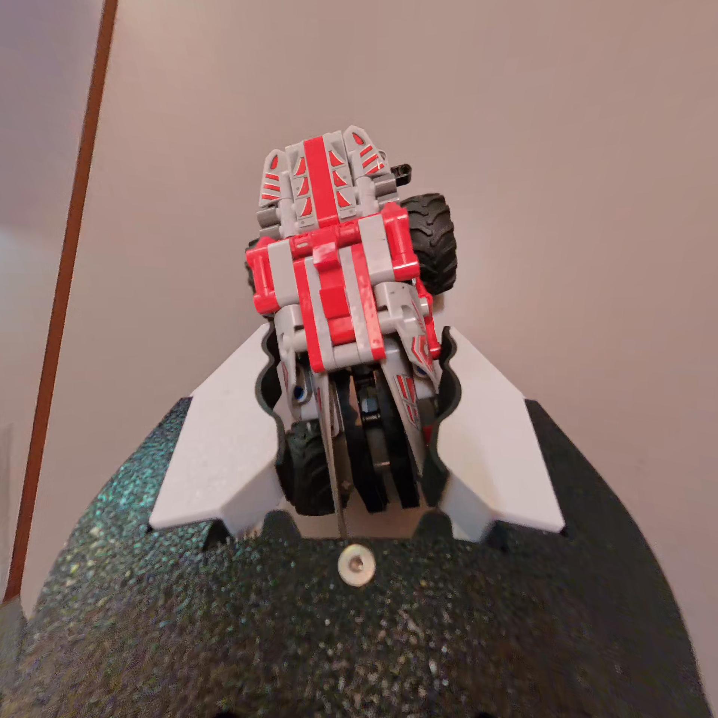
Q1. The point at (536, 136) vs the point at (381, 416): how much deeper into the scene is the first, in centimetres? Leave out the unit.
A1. 8.3

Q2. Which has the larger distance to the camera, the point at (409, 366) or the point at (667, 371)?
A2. point at (667, 371)

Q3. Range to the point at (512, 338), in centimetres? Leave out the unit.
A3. 19.8

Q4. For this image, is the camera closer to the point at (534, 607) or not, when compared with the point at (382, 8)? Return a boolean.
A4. true

